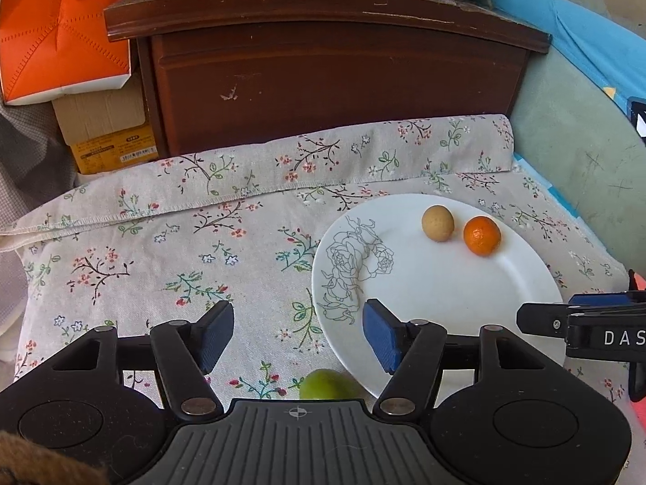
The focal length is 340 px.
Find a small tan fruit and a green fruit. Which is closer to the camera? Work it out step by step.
Small tan fruit: pixel (436, 223), depth: about 25.2 cm
Green fruit: pixel (326, 384), depth: about 16.5 cm
Comparison: 16.5 < 25.2
Answer: green fruit
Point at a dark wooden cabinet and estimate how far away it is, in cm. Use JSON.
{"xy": [334, 79], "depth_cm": 29.2}
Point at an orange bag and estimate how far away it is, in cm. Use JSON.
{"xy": [56, 11], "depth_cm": 24.3}
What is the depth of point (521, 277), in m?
0.235
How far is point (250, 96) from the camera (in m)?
0.283
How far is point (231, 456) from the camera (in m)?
0.046
